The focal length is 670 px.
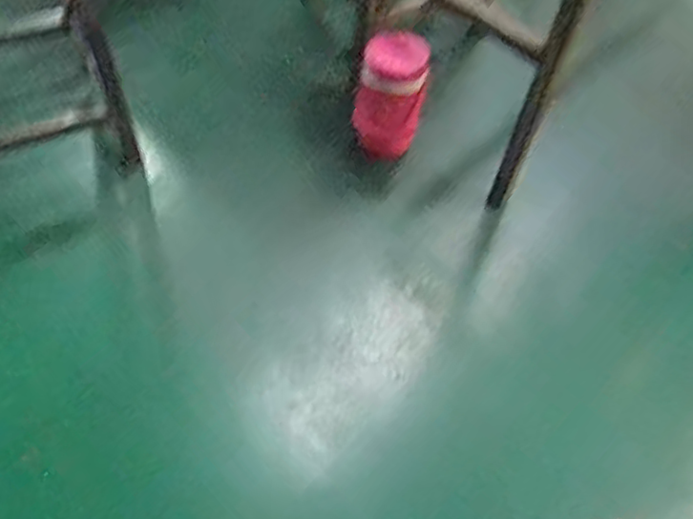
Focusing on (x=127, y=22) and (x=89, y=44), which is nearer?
(x=89, y=44)

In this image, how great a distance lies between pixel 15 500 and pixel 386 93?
2.945 ft

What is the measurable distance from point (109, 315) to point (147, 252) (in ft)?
0.431

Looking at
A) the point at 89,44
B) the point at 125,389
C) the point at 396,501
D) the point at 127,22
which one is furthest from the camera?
the point at 127,22

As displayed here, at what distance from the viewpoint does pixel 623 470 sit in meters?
1.370

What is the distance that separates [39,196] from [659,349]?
113.5cm

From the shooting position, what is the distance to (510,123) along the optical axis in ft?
3.721

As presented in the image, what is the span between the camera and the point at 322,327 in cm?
106.3

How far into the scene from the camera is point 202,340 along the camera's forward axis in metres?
1.269

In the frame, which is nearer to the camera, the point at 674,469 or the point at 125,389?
the point at 125,389

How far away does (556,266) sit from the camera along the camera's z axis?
4.107 ft

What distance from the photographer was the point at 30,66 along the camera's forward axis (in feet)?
4.271

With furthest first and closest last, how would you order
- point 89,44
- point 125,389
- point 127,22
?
point 127,22 > point 89,44 > point 125,389

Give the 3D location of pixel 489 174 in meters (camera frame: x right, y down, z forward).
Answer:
(0.255, -0.152, 1.203)

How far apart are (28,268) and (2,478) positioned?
339mm

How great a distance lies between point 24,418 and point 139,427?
0.607 ft

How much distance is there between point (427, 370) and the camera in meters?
1.080

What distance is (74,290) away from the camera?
117.8 cm

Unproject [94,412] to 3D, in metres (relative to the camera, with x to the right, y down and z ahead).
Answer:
(-0.433, 0.264, 1.161)

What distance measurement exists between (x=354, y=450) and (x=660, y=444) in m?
0.663

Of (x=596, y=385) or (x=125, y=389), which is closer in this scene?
(x=125, y=389)

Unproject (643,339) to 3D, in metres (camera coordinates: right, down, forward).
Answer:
(0.552, 0.148, 1.252)

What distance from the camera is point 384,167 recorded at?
4.241 ft
